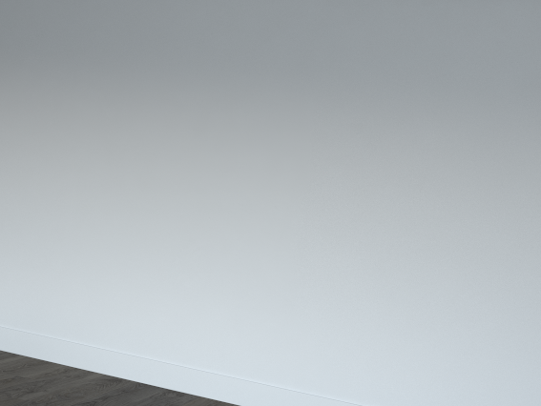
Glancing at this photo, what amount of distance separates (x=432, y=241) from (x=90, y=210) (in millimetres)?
2771

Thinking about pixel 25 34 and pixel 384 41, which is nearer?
pixel 384 41

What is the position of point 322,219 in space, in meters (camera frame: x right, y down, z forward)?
(0.38, 0.12, 6.34)

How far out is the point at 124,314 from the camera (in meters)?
6.80

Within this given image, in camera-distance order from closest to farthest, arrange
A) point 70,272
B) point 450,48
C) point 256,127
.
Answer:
1. point 450,48
2. point 256,127
3. point 70,272

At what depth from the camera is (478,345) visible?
5.98 meters

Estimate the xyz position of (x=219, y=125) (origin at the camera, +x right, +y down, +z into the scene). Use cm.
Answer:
(-40, -61, 661)

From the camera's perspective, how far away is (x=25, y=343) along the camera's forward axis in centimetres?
705

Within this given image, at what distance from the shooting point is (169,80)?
266 inches

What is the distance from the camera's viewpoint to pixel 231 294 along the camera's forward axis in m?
6.53

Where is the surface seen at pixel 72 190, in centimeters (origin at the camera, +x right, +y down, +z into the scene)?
(-164, -11, 699)

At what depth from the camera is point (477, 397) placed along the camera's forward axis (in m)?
5.97

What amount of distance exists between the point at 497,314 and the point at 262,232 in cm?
179

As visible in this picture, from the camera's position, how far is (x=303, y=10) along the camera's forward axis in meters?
6.44

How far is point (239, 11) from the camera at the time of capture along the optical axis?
6.60m

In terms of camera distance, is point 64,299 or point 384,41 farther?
point 64,299

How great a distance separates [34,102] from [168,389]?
2.65 m

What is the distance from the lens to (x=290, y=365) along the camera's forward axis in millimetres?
6375

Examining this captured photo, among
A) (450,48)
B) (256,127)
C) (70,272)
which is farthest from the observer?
(70,272)

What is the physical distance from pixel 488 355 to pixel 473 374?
0.53 feet

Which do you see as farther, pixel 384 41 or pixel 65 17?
pixel 65 17

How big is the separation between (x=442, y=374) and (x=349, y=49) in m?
2.44

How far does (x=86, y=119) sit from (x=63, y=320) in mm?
1668
